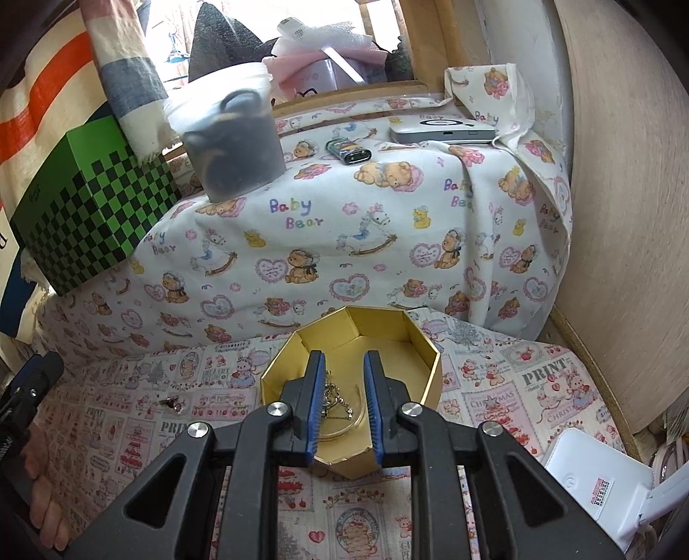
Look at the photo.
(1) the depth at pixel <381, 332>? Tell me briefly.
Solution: From the lens, pixel <381, 332> is about 21.9 centimeters away.
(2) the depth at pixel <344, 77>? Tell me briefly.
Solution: From the lens, pixel <344, 77> is about 27.8 centimeters away.
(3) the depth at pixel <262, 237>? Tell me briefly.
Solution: From the lens, pixel <262, 237> is about 19.6 centimeters away.
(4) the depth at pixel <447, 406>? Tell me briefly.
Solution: From the lens, pixel <447, 406> is about 17.7 centimeters away.
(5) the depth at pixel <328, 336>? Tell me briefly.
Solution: From the lens, pixel <328, 336> is about 22.3 centimeters away.
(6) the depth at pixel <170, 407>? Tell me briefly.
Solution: From the lens, pixel <170, 407> is about 21.3 centimeters away.
